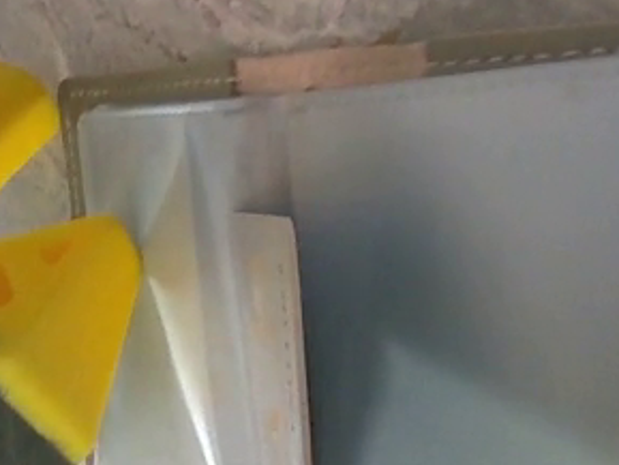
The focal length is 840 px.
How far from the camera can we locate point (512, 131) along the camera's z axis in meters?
0.098

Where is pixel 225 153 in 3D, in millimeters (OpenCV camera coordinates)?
(-14, -13, 139)

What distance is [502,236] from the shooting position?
0.333ft

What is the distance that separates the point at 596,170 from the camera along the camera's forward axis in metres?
0.091

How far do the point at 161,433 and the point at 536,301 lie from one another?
0.096 meters

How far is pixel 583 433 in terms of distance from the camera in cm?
9.7

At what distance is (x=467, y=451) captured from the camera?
0.111 meters

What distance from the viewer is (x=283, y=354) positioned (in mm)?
135

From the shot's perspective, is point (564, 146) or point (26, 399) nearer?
point (564, 146)

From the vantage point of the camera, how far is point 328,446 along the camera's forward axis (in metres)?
0.133

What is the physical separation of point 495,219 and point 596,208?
1.4 cm

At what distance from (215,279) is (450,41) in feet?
0.204

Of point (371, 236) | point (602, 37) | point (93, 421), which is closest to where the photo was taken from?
point (602, 37)

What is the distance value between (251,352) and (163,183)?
0.117 feet

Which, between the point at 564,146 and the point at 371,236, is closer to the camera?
the point at 564,146

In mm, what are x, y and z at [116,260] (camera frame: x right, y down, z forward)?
(-34, 5, 147)

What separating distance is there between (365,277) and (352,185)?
0.013m

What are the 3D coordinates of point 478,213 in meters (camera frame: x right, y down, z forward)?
(0.021, -0.002, 0.104)

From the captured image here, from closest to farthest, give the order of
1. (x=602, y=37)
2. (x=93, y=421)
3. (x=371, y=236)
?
1. (x=602, y=37)
2. (x=371, y=236)
3. (x=93, y=421)

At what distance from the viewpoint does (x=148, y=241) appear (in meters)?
0.160

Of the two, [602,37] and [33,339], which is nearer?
[602,37]

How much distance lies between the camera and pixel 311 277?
0.129m

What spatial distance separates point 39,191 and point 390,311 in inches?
4.53
